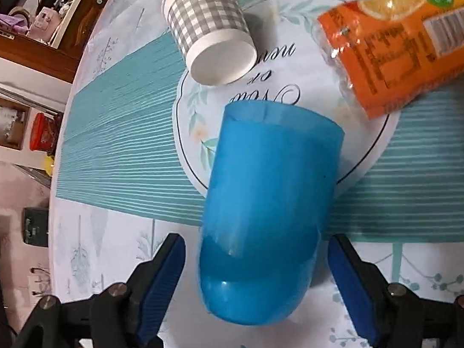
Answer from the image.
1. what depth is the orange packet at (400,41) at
The orange packet at (400,41) sits about 8.9 centimeters away.
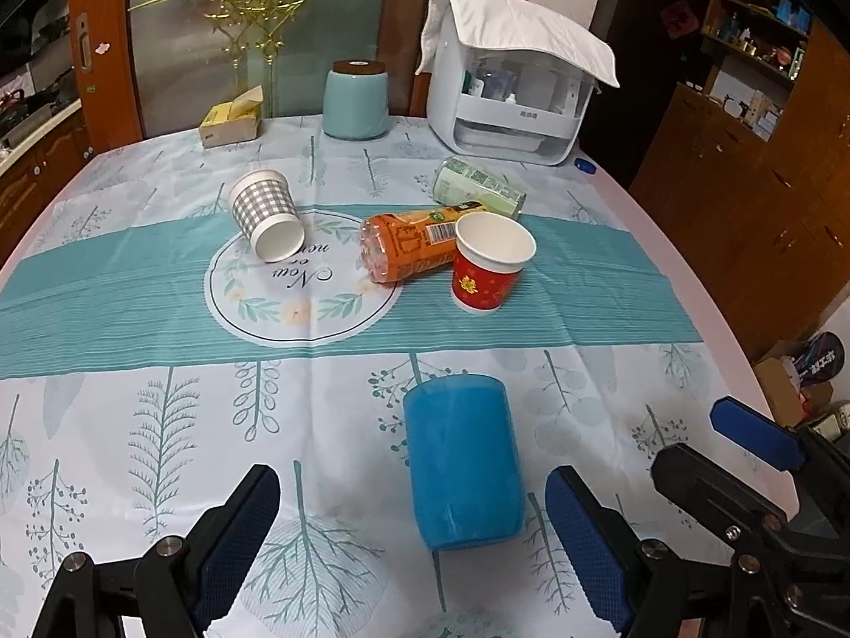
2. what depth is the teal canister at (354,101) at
The teal canister at (354,101) sits about 47.5 centimeters away.
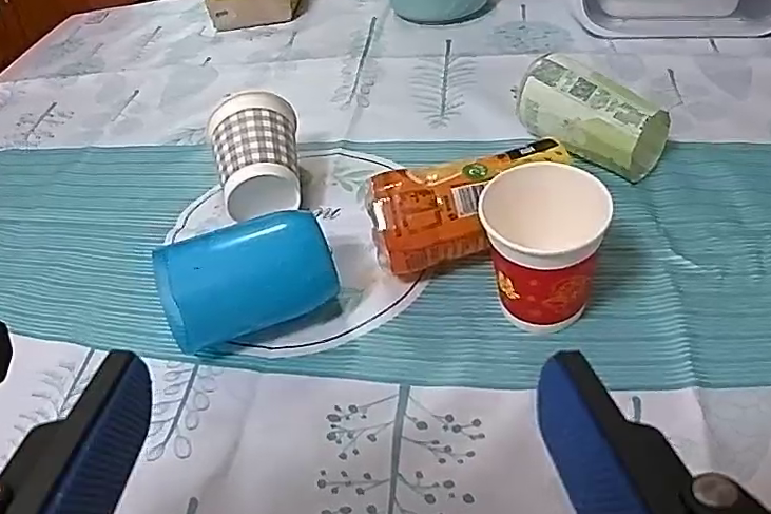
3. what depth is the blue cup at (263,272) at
The blue cup at (263,272) sits about 36.2 centimeters away.
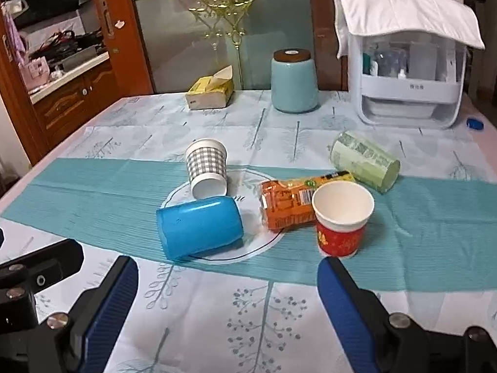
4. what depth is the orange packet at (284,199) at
The orange packet at (284,199) sits about 35.8 centimeters away.
